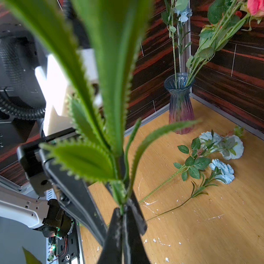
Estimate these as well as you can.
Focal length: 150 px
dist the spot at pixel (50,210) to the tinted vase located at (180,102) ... 21.8 in
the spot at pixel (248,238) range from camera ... 15.9 in
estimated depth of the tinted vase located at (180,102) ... 22.0 in
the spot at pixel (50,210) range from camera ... 17.3 in
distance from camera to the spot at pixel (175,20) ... 20.9 in
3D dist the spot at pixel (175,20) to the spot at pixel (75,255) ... 31.8 in
